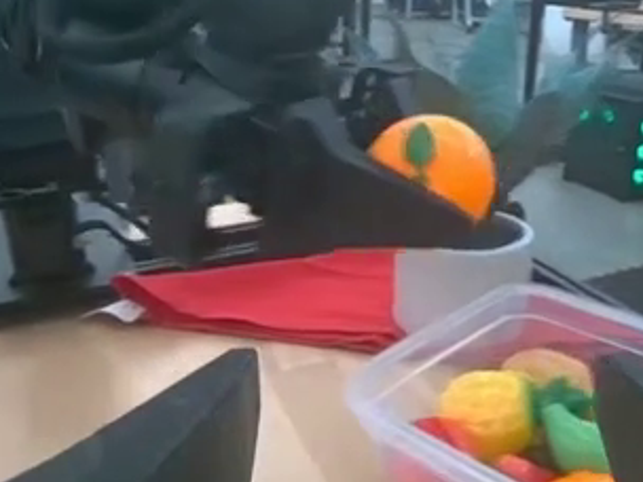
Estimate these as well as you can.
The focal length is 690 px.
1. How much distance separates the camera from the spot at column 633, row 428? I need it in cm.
9cm
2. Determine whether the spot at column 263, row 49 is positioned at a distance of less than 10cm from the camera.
Nope
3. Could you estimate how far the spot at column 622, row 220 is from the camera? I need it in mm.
2978mm
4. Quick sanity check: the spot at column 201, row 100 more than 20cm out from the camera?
Yep
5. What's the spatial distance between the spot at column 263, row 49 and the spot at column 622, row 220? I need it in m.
3.01m
